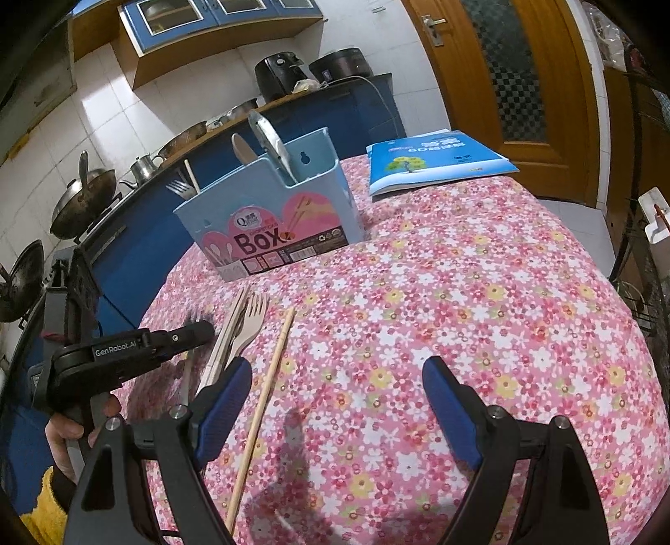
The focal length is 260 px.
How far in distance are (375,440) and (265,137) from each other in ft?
0.949

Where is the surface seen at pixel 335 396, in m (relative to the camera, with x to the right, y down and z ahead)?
(0.000, 0.061, 0.141)

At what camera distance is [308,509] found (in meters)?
0.095

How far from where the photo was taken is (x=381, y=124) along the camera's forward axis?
112.3cm

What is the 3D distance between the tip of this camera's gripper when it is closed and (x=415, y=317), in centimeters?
6.0

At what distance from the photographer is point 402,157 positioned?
350 mm

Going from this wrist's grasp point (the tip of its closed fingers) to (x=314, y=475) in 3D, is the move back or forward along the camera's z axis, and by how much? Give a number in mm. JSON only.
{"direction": "back", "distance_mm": 20}

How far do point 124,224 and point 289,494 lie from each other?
70.7 cm

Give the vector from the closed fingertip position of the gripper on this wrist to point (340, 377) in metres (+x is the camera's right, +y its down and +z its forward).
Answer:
(0.002, 0.015, 0.020)

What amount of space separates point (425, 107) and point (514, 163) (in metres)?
0.579

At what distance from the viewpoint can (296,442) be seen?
12.7 centimetres

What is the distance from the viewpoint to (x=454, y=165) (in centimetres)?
28.2

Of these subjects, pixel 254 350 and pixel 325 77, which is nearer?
pixel 254 350

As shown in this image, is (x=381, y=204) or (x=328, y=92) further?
(x=328, y=92)

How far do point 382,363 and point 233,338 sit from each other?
133 millimetres

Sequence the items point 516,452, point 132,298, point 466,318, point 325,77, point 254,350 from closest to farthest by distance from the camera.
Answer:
point 516,452, point 466,318, point 254,350, point 132,298, point 325,77

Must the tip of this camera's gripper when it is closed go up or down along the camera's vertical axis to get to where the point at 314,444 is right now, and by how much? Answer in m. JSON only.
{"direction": "down", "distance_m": 0.047}

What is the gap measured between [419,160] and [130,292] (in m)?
0.737

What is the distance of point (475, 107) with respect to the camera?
86.4 cm

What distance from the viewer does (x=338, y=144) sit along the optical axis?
968 mm

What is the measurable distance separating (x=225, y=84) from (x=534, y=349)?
1.556 metres

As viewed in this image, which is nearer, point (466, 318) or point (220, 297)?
point (466, 318)

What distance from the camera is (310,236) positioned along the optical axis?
248mm

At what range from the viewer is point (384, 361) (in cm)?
14.5

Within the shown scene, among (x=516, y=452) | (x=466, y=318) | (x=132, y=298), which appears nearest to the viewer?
(x=516, y=452)

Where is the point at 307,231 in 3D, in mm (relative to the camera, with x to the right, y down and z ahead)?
(-28, -58, 244)

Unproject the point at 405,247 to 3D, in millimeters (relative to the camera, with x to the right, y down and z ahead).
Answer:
(58, -37, 209)
